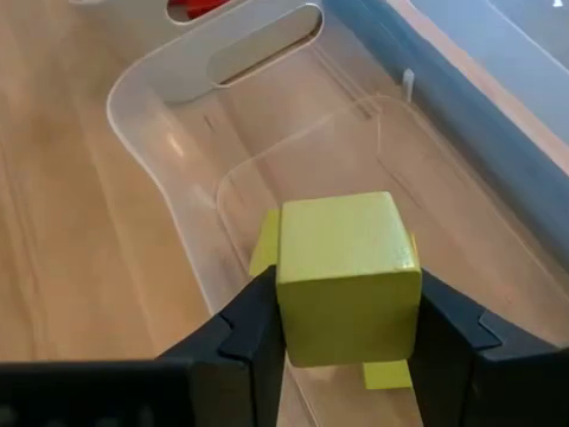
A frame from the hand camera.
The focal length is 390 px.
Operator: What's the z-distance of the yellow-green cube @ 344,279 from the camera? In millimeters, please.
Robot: Around 80 mm.
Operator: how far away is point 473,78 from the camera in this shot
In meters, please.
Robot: Around 0.188 m.
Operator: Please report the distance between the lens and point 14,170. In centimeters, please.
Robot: Around 26.3 cm.
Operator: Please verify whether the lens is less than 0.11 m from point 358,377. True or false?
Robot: False.
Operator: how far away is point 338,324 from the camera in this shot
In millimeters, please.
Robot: Around 86 mm.
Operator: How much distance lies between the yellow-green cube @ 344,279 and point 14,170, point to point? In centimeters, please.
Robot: Around 26.8 cm.
